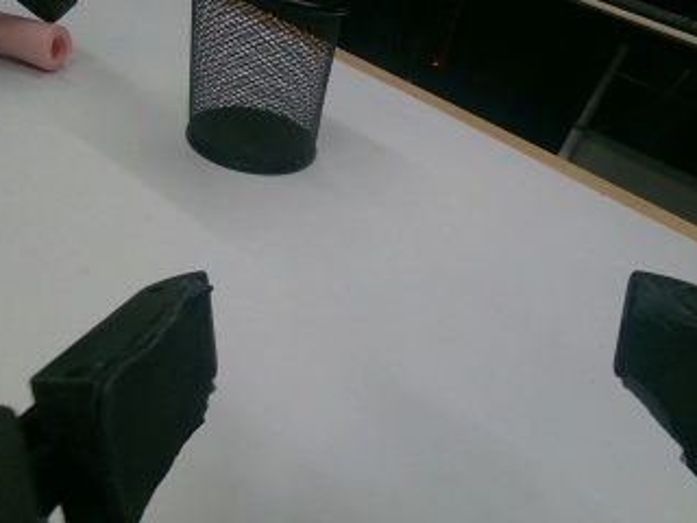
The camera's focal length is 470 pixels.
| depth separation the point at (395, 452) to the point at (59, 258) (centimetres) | 3.6 |
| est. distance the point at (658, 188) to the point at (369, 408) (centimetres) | 169.3 |
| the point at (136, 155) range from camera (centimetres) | 27.5 |
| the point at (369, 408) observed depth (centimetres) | 17.9 |
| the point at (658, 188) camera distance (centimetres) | 149.9 |
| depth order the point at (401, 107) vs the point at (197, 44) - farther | point at (401, 107) |
